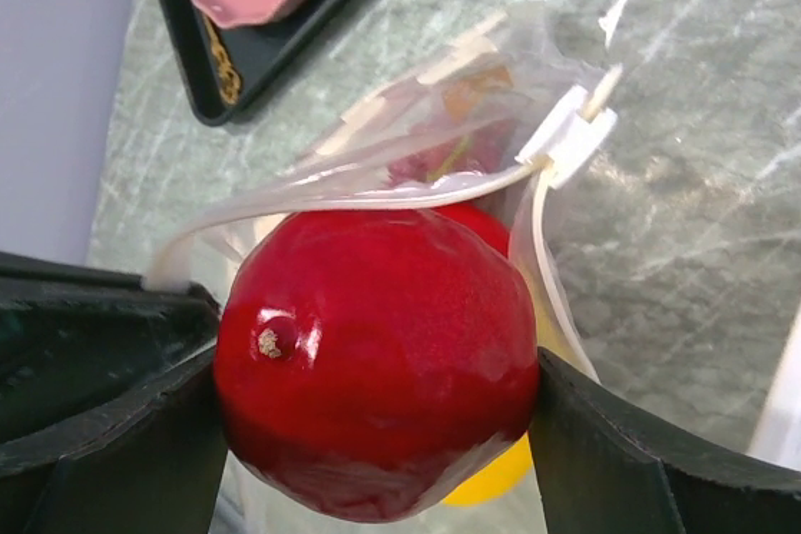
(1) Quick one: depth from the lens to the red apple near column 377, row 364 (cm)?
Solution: 10.3 centimetres
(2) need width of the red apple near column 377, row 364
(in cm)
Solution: 6.9 centimetres
